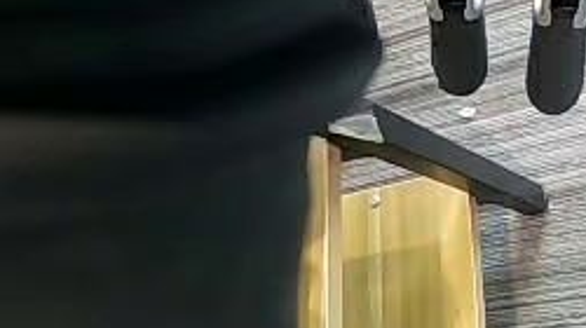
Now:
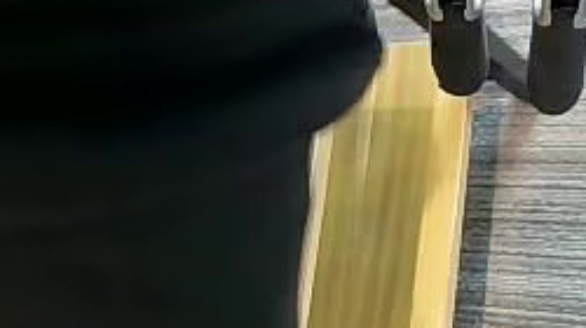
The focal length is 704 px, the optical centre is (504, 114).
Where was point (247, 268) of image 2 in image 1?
on the gripper
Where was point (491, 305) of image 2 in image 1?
out of view
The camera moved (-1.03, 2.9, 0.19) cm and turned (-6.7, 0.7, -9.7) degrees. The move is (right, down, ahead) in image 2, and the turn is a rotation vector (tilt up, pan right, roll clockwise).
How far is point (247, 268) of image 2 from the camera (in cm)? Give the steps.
In image 1: it moves with the camera, so can't triangulate
Depth: about 5.5 cm
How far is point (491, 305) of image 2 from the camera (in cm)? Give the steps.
In image 1: out of view, so can't triangulate
Depth: about 60.7 cm
